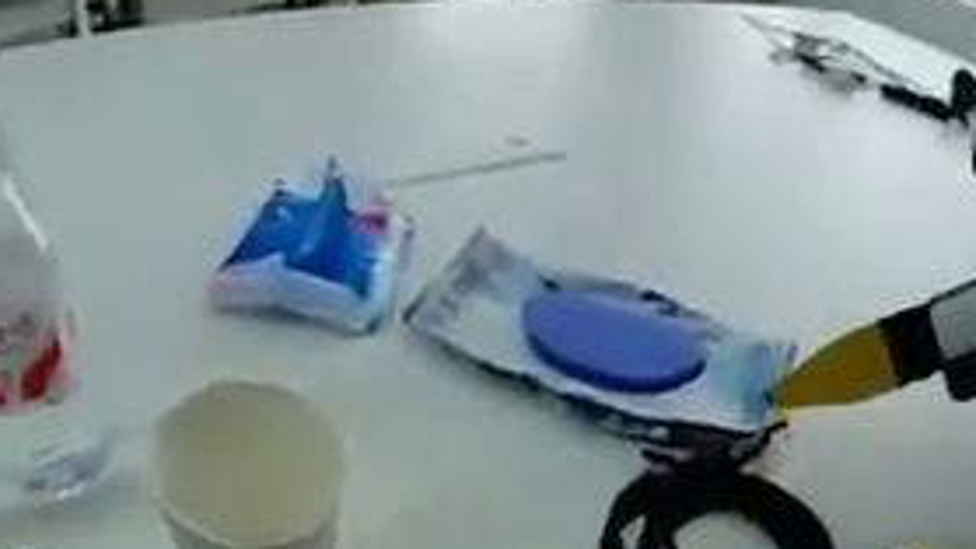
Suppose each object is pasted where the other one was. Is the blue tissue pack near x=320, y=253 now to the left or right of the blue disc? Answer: Right.
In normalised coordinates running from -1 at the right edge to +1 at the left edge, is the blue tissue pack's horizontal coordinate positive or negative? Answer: Positive.
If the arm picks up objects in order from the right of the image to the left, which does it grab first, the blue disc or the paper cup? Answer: The blue disc.
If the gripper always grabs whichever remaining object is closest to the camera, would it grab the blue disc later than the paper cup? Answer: Yes.
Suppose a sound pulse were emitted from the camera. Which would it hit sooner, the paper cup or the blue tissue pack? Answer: The paper cup.
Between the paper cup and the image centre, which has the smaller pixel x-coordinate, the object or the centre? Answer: The object.
